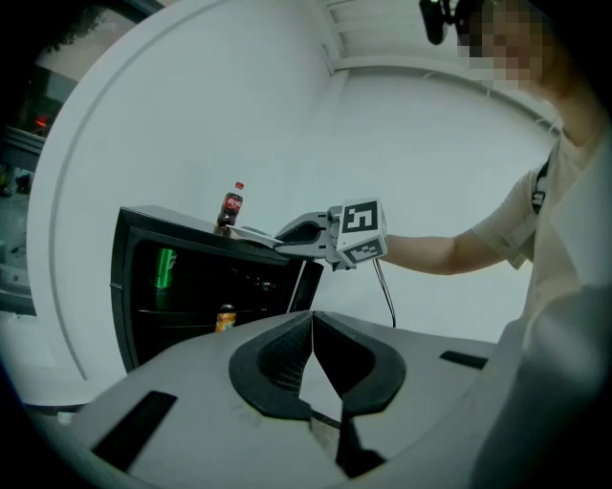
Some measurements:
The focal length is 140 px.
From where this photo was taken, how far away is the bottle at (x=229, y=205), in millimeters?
425 millimeters.
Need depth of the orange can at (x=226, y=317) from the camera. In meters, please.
0.406 meters.
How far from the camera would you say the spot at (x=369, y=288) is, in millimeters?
636 millimeters.
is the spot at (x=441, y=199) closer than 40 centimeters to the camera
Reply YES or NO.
NO.
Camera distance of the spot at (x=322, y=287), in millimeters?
712 millimeters.
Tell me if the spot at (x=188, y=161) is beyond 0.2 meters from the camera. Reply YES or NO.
YES.
